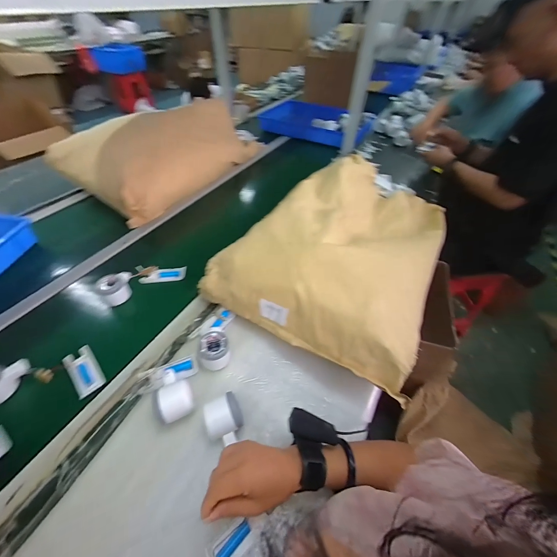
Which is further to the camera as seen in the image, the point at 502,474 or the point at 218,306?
the point at 502,474

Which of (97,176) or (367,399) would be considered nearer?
(367,399)

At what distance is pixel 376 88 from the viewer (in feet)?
5.286

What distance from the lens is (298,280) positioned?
0.491 metres

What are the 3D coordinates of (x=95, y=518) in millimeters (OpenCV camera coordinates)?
(-259, 338, 369)

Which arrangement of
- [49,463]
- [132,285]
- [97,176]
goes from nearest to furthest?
1. [49,463]
2. [132,285]
3. [97,176]

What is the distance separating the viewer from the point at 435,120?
131.2 cm

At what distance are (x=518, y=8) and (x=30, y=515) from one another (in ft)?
5.165

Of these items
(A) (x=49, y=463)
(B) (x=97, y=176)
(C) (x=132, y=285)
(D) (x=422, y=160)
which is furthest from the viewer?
(D) (x=422, y=160)

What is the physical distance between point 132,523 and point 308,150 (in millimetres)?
1335

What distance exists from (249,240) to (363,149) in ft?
3.139

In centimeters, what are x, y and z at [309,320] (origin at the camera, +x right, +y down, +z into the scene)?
(5.9, 7.7, 48.2)

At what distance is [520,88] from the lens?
934 mm

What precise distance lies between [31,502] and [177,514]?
0.710 feet

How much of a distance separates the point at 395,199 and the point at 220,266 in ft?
2.031

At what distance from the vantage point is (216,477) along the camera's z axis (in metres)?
0.323

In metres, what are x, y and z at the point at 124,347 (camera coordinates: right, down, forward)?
(-0.414, 0.185, 0.704)

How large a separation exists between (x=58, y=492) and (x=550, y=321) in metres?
2.230

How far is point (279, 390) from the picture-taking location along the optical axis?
19.72 inches

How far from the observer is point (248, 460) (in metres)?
0.327

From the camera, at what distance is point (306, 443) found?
1.193ft

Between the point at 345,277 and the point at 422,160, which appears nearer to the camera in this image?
the point at 345,277

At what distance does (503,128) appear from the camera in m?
0.969
